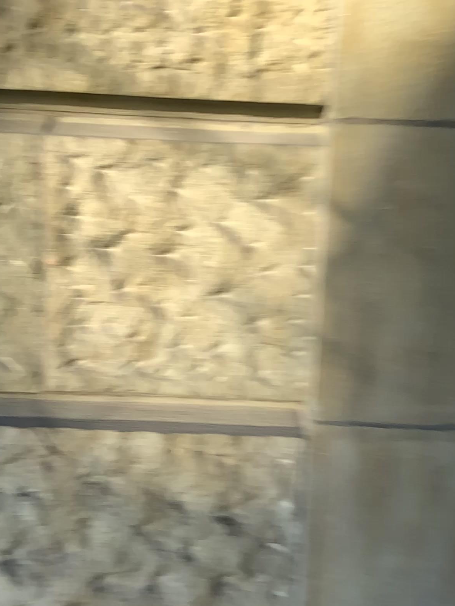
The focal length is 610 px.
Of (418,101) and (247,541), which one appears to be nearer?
(418,101)

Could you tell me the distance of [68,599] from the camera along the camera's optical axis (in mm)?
1180

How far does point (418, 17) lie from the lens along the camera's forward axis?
923 mm

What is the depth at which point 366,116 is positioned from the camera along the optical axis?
3.14 feet

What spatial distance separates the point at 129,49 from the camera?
973mm

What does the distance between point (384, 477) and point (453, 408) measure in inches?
6.7

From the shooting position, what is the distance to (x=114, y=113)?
1041mm

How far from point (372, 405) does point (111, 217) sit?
1.79 ft

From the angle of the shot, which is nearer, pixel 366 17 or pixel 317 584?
pixel 366 17

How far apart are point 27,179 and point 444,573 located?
1.00m

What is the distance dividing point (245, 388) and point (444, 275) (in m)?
0.39

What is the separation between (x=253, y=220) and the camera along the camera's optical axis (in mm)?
1031

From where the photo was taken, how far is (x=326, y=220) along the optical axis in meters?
1.02

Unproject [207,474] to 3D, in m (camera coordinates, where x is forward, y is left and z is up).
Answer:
(1.12, 0.04, -0.31)

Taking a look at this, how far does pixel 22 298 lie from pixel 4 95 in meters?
0.35

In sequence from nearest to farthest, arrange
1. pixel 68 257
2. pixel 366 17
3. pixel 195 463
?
pixel 366 17
pixel 68 257
pixel 195 463

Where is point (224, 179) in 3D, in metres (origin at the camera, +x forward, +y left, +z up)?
(1.01, 0.00, 0.21)

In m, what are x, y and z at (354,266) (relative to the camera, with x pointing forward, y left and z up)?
(1.01, -0.21, 0.06)

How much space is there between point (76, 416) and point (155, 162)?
0.48 meters

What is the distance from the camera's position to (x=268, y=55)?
3.18ft

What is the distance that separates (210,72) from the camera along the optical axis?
98cm

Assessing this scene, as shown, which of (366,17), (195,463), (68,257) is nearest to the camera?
(366,17)

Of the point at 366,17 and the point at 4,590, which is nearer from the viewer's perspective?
the point at 366,17
